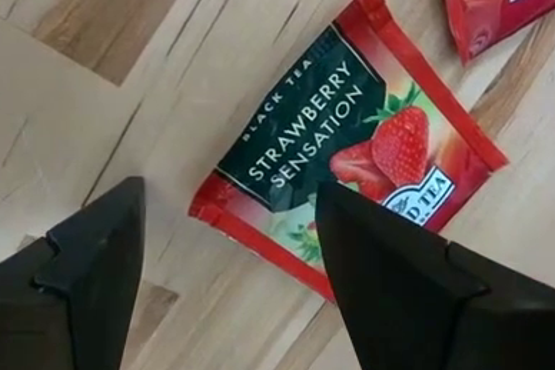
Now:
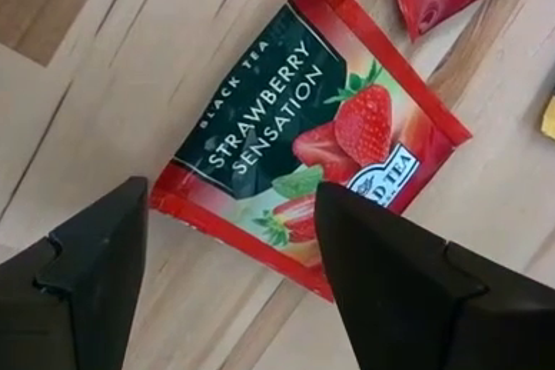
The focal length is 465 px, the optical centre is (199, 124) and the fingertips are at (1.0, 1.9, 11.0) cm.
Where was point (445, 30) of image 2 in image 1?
[495, 54]
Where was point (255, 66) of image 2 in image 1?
[297, 83]
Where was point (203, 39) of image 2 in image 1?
[263, 61]
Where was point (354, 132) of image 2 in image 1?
[390, 152]
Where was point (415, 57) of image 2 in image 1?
[465, 80]
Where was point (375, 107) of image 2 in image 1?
[412, 129]
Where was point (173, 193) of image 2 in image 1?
[213, 203]
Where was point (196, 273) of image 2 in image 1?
[247, 286]
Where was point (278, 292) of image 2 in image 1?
[324, 308]
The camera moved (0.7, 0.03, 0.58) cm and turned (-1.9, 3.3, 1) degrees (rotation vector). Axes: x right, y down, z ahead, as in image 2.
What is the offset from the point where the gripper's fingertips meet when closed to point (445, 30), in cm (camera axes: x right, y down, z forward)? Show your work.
Same point in image 1: (495, 54)
Lens distortion: small
With the camera's turn undone = (495, 54) rotated by (1.9, -3.3, -1) degrees = (459, 36)
Disparity in x = 459 − 445 = 14 px
Pixels from centre = 459 − 199 = 260 px
Depth = (focal length × move right − pixels from centre × move ahead) ÷ disparity = (465 × 0.7 − 260 × 0.58) ÷ 14 = (325.5 − 150.8) ÷ 14 = 174.7 ÷ 14 = 12.5 cm
Right of the camera = (x − centre x) × depth ÷ focal length = (445 − 199) × 12.5 ÷ 465 = 6.6 cm
Down from the camera = (y − centre y) × depth ÷ focal length = (30 − 124) × 12.5 ÷ 465 = -2.5 cm
From the fingertips = (right, down, depth) − fingertips = (6.6, -2.5, 12.5) − (1.0, 1.9, 11.0) = (5.6, -4.4, 1.5) cm
If I closed now, would that point be between the fingertips? no
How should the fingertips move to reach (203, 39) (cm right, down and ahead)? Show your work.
Same point in image 1: (263, 61)
Lens distortion: small
With the camera's turn undone = (263, 61) rotated by (1.9, -3.3, -1) degrees = (235, 45)
Disparity in x = 235 − 203 = 32 px
Pixels from centre = 235 − 199 = 36 px
Depth = (focal length × move right − pixels from centre × move ahead) ÷ disparity = (465 × 0.7 − 36 × 0.58) ÷ 32 = (325.5 − 20.88) ÷ 32 = 304.62 ÷ 32 = 9.5 cm
Right of the camera = (x − centre x) × depth ÷ focal length = (203 − 199) × 9.5 ÷ 465 = 0.1 cm
Down from the camera = (y − centre y) × depth ÷ focal length = (39 − 124) × 9.5 ÷ 465 = -1.7 cm
From the fingertips = (right, down, depth) − fingertips = (0.1, -1.7, 9.5) − (1.0, 1.9, 11.0) = (-0.9, -3.6, -1.5) cm
If I closed now, would that point be between the fingertips? no
